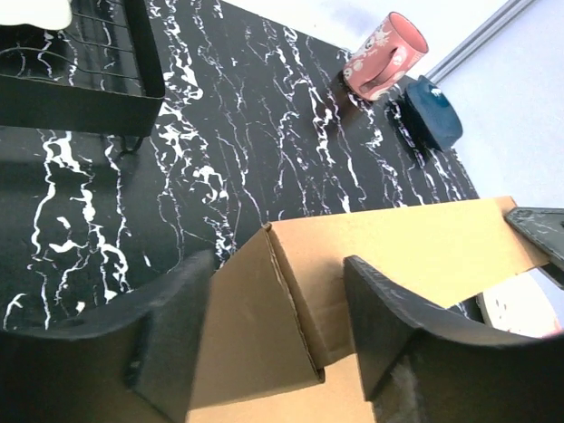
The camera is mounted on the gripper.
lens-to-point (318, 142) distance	49.4 centimetres.
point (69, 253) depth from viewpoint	26.4 centimetres.
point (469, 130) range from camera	77.8 centimetres.
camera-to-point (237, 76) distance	46.7 centimetres.
